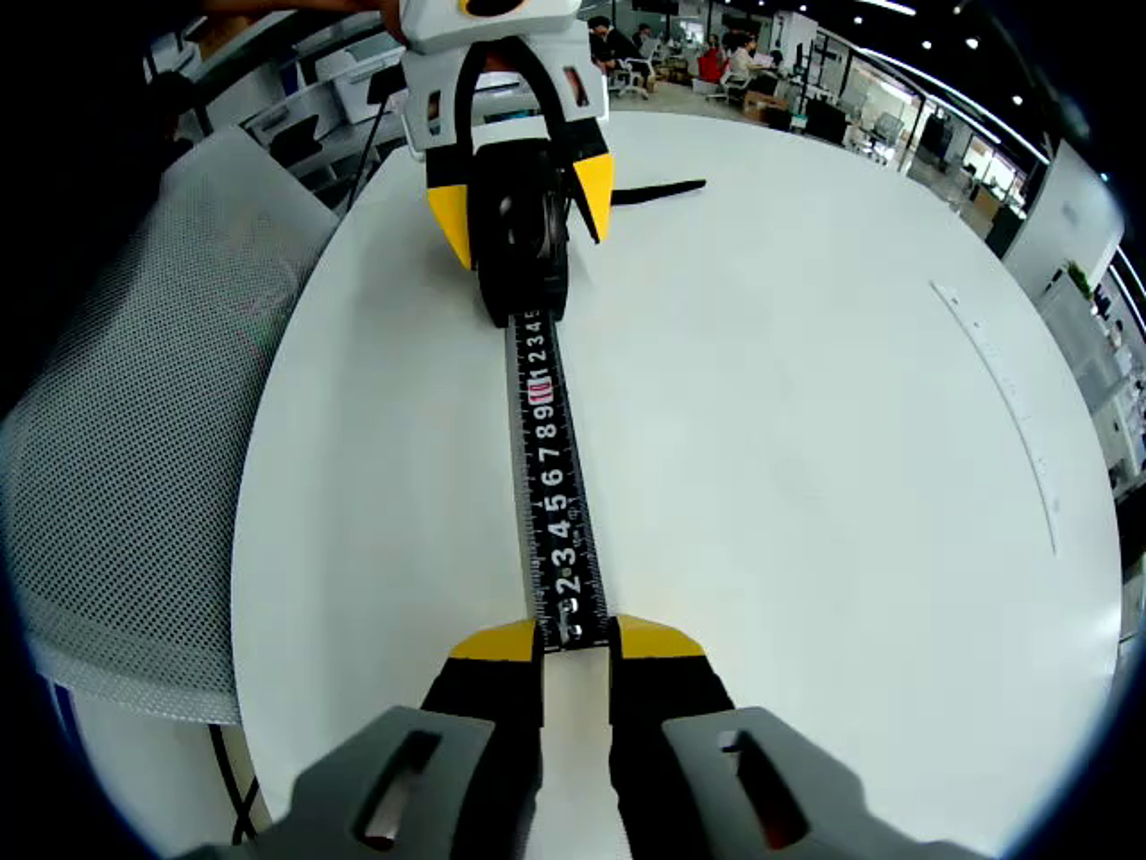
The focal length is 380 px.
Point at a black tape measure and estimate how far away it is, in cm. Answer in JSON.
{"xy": [570, 610], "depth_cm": 11.5}
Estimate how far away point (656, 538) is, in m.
0.141
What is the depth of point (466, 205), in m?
0.154
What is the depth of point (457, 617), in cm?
12.7
